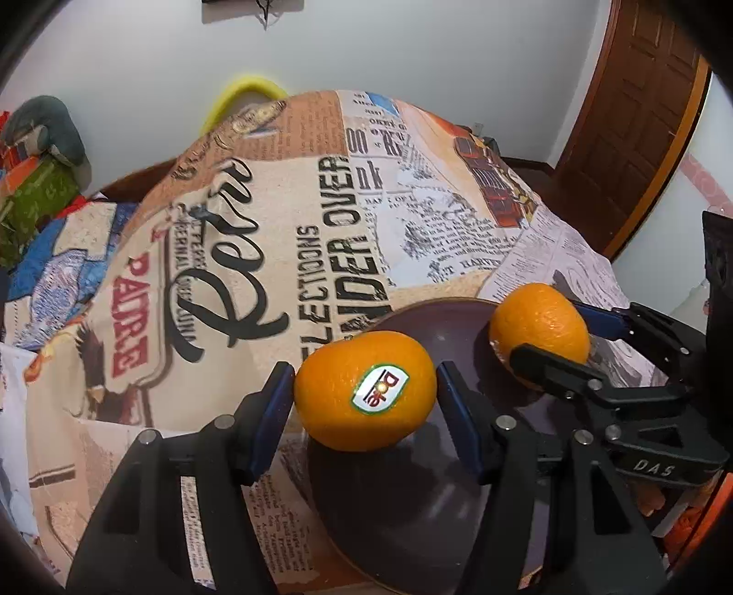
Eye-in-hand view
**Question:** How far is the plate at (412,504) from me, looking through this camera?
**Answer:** 122 mm or so.

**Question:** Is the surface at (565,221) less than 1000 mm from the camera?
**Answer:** Nope

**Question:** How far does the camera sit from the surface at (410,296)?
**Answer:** Close to 229 mm.

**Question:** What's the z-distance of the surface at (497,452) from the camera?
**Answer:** Maybe 64 mm.

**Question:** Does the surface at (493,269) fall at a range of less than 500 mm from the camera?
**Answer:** Yep

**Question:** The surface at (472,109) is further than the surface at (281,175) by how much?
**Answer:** Around 976 mm, I think.

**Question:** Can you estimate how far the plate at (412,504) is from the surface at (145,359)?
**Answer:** I'd say 192 mm.

